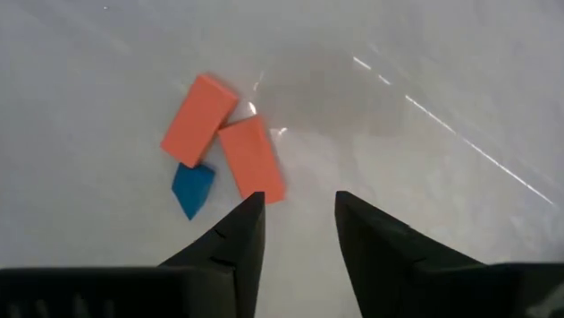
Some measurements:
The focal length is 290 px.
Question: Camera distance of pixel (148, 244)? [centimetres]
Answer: Estimated at 25.7 centimetres.

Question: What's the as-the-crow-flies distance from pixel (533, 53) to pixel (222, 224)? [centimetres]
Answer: It's about 21.0 centimetres.

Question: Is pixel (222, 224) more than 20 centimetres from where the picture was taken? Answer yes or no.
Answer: No

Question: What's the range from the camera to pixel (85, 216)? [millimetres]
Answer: That's 258 millimetres.

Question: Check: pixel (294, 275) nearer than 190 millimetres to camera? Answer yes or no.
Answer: No

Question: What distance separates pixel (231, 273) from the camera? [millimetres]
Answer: The camera is 56 millimetres from pixel (231, 273).

